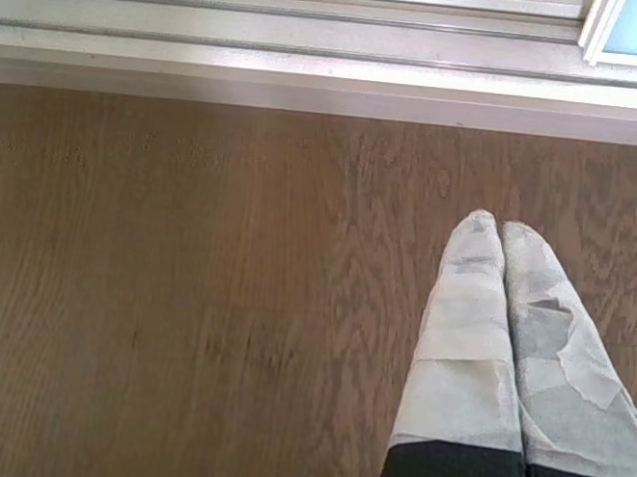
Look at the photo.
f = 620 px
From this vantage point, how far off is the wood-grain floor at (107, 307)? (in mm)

662

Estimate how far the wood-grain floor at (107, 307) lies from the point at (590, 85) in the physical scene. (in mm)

518

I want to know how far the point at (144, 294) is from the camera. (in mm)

659

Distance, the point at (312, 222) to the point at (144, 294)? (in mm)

179

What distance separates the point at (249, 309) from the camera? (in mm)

638

